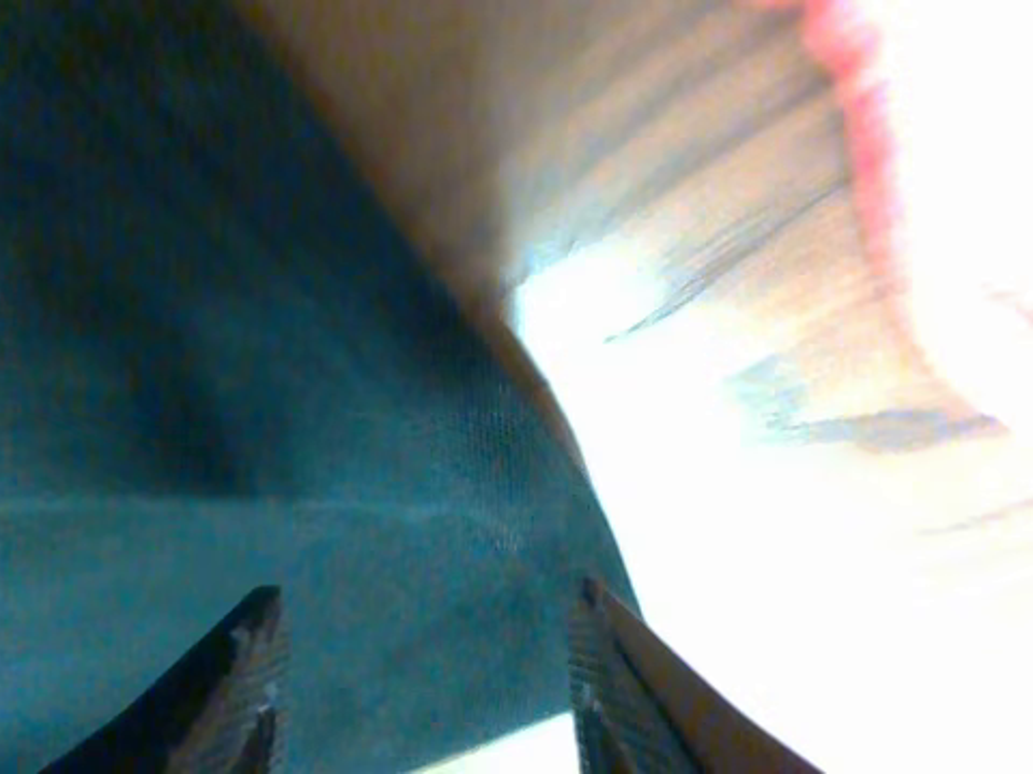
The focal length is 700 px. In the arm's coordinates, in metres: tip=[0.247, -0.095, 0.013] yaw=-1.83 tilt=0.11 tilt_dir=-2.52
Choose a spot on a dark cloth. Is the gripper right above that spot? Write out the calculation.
Dark cloth: at (125, 390)
Where the gripper would land: (408, 493)
Gap right in the picture ~ -0.044 m
Gap up in the picture ~ 0.021 m
Picture right, in the arm's axes = (cos(yaw), sin(yaw)) = (cos(-1.83), sin(-1.83)) = (-0.256, -0.967)
Picture up, in the arm's axes = (-sin(yaw), cos(yaw)) = (0.967, -0.256)
Move = gap right * picture right + gap up * picture up = -0.044 * (-0.256, -0.967) + 0.021 * (0.967, -0.256) = (0.032, 0.037) m
Goal = tip + move = (0.247, -0.095) + (0.032, 0.037) = (0.279, -0.058) m
Distance to move = sqrt(0.032**2 + 0.037**2) = 0.049 m
Lined up (within 0.02 m)? 0.049 >= 0.02, so no
